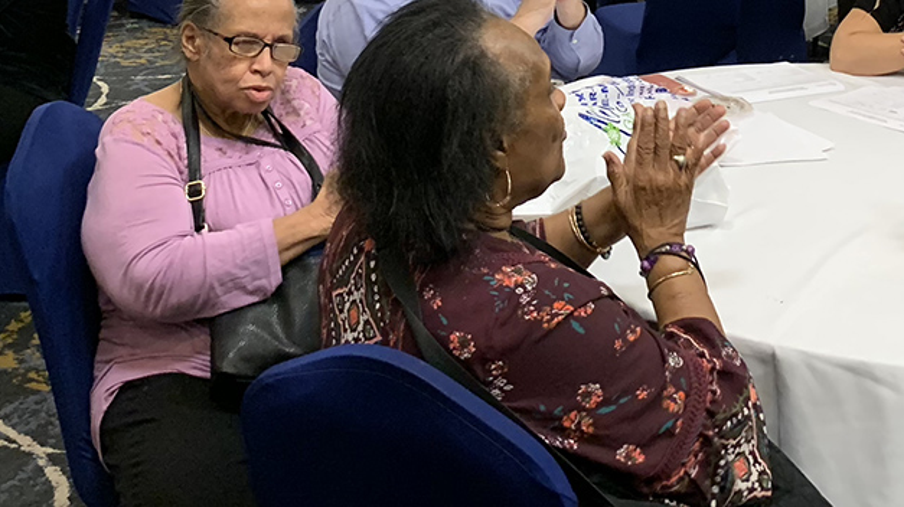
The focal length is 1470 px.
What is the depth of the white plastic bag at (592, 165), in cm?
218.0
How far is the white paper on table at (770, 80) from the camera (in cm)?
304.1
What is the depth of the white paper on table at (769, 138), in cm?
256.4
